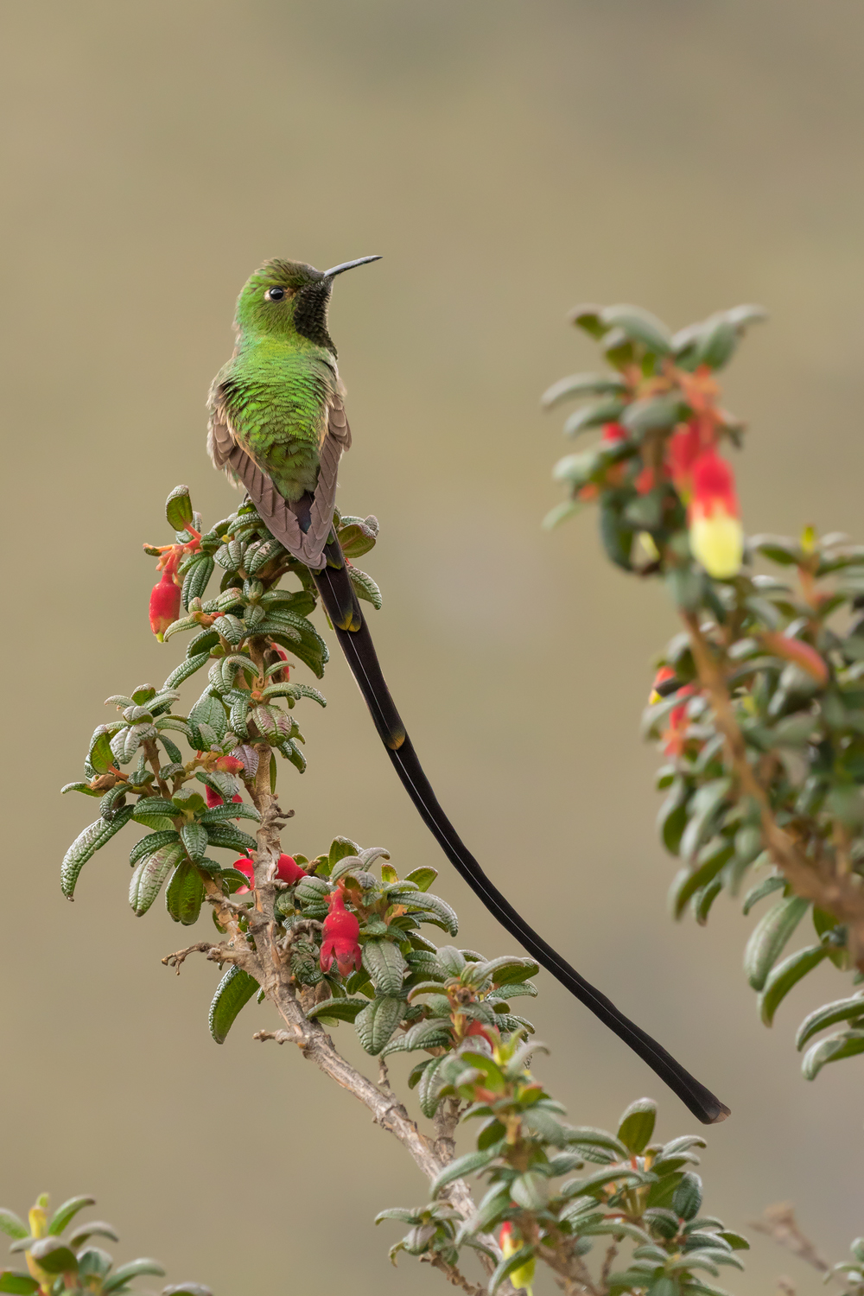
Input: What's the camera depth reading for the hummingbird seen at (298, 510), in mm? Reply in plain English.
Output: Around 379 mm.
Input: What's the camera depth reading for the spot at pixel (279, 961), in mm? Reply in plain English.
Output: Around 310 mm.
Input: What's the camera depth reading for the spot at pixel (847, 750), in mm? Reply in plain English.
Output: Around 236 mm.
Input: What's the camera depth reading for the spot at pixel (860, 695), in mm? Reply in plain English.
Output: Around 233 mm.
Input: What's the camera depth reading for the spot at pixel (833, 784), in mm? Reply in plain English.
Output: Around 234 mm.
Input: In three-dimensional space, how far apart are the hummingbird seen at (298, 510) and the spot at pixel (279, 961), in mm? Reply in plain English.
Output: Straight line: 107 mm.
